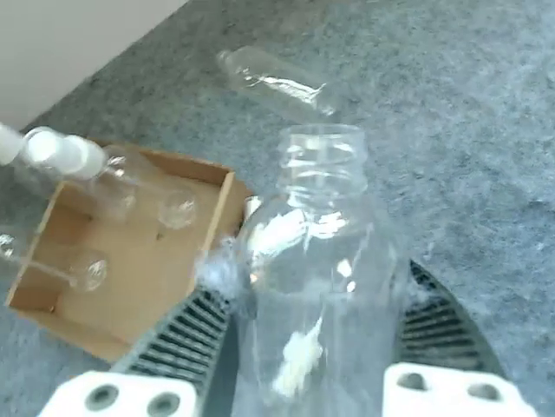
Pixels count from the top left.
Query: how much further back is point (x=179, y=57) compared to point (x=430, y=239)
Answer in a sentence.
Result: The front-to-back separation from point (x=430, y=239) back to point (x=179, y=57) is 11.8 cm.
